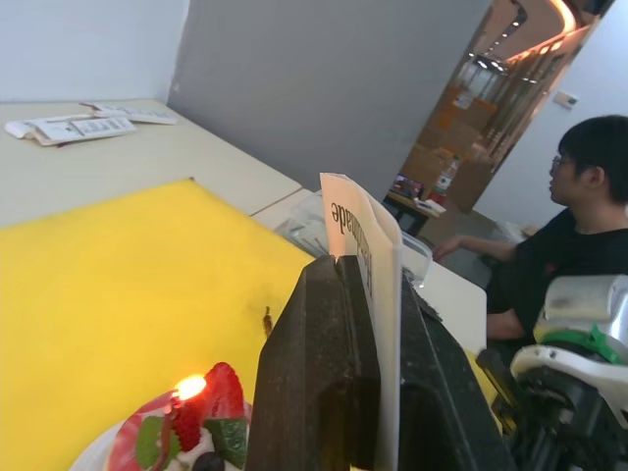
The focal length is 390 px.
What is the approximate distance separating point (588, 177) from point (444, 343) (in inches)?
38.75

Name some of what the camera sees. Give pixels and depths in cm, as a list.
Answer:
- small flame (188, 388): 20.5 cm

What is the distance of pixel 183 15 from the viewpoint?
78.5 centimetres

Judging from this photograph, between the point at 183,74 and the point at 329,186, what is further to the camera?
the point at 183,74

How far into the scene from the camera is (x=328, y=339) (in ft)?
0.201

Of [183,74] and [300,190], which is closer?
[300,190]

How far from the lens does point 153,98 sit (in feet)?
2.728

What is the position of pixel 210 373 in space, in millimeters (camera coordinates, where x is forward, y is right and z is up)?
(213, -57, -76)

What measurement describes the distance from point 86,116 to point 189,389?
0.559 m

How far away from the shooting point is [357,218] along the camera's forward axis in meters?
0.076

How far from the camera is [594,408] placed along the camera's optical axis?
22.4cm

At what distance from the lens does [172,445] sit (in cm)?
17.9

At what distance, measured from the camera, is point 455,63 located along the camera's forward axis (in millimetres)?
762

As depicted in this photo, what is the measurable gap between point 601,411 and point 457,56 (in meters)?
0.714

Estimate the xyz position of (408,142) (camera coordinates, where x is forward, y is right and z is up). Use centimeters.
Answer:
(82.9, 20.3, 19.7)

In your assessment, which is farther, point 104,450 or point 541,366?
point 541,366

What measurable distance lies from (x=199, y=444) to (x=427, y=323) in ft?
0.525

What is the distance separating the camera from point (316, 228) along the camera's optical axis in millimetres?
518
